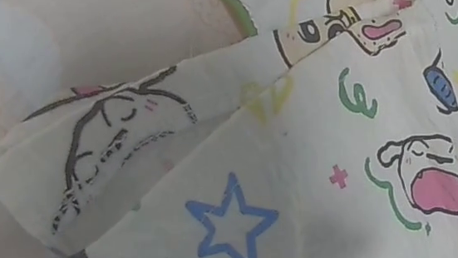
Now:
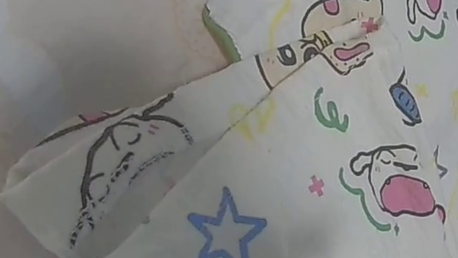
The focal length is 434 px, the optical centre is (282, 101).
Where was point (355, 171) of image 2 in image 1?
[383, 162]
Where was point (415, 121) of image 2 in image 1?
[451, 109]
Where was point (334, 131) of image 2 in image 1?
[361, 117]
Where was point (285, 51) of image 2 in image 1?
[308, 27]
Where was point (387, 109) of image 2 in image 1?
[421, 95]
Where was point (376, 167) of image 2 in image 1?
[406, 159]
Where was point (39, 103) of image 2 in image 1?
[32, 75]
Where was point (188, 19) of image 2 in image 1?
out of view
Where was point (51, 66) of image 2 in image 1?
[46, 36]
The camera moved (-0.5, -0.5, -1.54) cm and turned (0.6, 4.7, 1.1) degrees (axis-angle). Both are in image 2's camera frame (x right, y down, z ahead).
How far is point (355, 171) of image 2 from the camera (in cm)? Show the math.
Match in image 1: (383, 162)
Lens distortion: small
Without the rotation = (383, 162) rotated by (-0.6, -4.7, -1.1) degrees = (347, 164)
Parallax in x = 347 − 355 = -8 px, too small to triangulate
Estimated depth ≈ 17.0 cm
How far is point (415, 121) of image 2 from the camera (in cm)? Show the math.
Match in image 1: (451, 109)
Lens distortion: too large to triangulate
Estimated depth ≈ 19.7 cm
